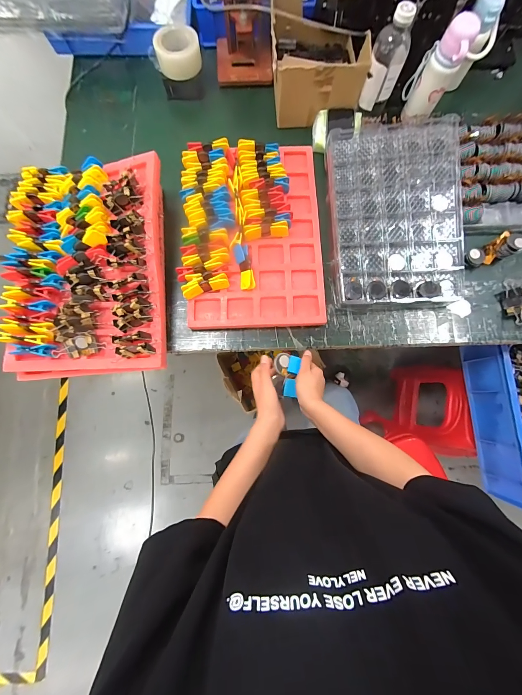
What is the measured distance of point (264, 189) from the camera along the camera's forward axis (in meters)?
0.69

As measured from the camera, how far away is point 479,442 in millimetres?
845

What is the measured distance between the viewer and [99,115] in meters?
0.78

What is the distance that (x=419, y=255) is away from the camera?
2.205 feet

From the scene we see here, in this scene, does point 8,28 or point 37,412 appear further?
point 37,412

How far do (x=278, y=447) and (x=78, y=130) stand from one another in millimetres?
1001

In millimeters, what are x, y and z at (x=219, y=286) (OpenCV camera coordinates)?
(-99, -146, 653)

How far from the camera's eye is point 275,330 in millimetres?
677

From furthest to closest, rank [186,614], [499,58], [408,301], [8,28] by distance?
[499,58], [8,28], [408,301], [186,614]

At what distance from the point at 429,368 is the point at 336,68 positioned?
130.4cm

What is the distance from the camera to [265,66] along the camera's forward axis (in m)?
0.81

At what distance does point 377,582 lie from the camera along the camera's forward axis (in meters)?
0.22

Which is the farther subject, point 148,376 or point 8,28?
point 148,376

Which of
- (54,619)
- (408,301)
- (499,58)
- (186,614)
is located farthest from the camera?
(54,619)

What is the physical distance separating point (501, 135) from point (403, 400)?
3.119 ft

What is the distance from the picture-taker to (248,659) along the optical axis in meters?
0.19

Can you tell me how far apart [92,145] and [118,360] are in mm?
641

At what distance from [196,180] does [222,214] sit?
0.364ft

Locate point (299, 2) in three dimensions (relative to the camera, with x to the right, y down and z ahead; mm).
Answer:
(101, -909, 722)

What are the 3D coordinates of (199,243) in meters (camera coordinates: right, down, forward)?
(-0.149, -0.252, 0.662)

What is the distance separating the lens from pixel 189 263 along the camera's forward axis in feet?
2.14

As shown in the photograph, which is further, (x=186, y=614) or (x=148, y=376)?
(x=148, y=376)

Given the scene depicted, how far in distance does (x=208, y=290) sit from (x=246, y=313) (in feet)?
0.36
